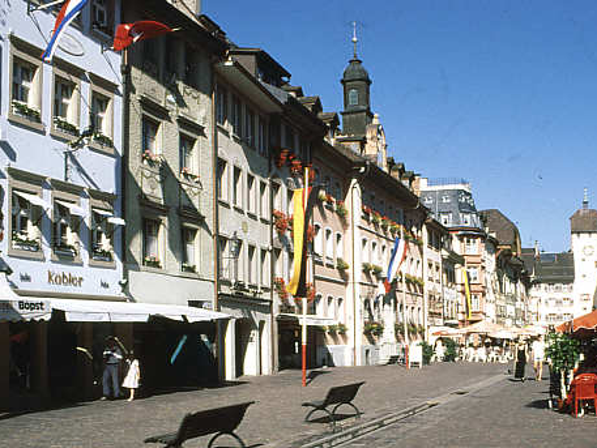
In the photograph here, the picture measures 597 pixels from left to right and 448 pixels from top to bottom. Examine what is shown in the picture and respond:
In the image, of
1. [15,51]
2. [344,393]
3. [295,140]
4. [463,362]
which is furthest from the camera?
[463,362]

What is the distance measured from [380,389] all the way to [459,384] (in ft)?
16.4

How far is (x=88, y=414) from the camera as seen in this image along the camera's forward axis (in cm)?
2045

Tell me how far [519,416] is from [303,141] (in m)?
27.6

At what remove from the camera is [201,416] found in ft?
38.4

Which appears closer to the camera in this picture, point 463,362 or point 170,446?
point 170,446

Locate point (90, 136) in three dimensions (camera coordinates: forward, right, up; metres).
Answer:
(25.58, -5.46, 2.30)

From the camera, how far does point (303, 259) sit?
115ft

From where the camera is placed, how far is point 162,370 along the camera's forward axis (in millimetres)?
30648

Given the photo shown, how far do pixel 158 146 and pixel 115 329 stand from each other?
20.3ft

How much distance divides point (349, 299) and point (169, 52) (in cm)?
2426

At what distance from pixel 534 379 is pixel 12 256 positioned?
73.7 ft

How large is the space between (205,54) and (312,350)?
18.4 m

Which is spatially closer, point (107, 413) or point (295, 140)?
point (107, 413)

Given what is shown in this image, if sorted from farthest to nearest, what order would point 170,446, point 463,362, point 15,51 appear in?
point 463,362 > point 15,51 > point 170,446

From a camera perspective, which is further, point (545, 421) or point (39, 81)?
point (39, 81)

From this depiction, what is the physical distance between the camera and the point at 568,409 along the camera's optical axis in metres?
20.8

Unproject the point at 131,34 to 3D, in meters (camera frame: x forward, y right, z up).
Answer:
(26.59, -4.57, 5.17)

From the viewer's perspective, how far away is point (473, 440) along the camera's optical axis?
1527 centimetres

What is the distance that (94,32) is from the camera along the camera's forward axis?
2677cm

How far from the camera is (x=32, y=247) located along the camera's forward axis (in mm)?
23573

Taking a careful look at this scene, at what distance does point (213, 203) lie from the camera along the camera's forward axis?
34.6 m

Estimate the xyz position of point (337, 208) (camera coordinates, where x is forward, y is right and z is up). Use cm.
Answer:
(5145, 208, 83)
